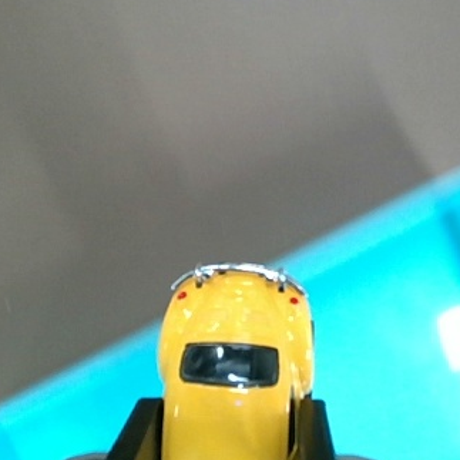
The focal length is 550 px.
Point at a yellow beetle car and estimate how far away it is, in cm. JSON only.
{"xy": [235, 343], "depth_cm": 14.9}
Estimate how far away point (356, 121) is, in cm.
31.2
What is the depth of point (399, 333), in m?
0.322
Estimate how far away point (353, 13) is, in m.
0.308
